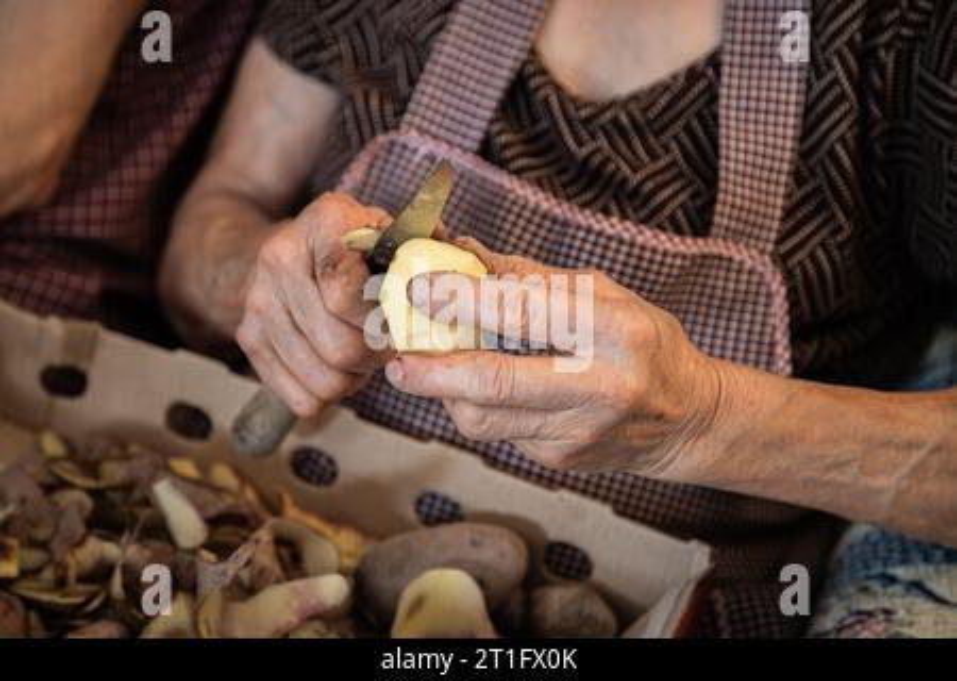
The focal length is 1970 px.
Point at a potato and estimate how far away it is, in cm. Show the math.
Position in the image: (443, 552)
Endpoints: (356, 575), (526, 550)
Size in the image = √((526 − 356)² + (575 − 550)²) = 172 px
Actual size ≈ 8.5 cm
Distance = focal length × actual size ÷ size in the image = 1970 × 8.5 ÷ 172 = 97.4 cm
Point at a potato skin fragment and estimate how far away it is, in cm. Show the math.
Position in the image: (179, 516)
Endpoints: (158, 482), (200, 545)
Size in the image = √((200 − 158)² + (545 − 482)²) = 76 px
Actual size ≈ 3.8 cm
Distance = focal length × actual size ÷ size in the image = 1970 × 3.8 ÷ 76 = 98.5 cm
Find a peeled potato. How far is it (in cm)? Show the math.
Position in the image: (413, 318)
Endpoints: (426, 239), (426, 350)
Size in the image = 350 − 239 = 111 px
Actual size ≈ 4.6 cm
Distance = focal length × actual size ÷ size in the image = 1970 × 4.6 ÷ 111 = 81.6 cm
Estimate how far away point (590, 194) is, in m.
1.05
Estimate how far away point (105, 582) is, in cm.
95.7
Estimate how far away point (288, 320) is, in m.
0.93
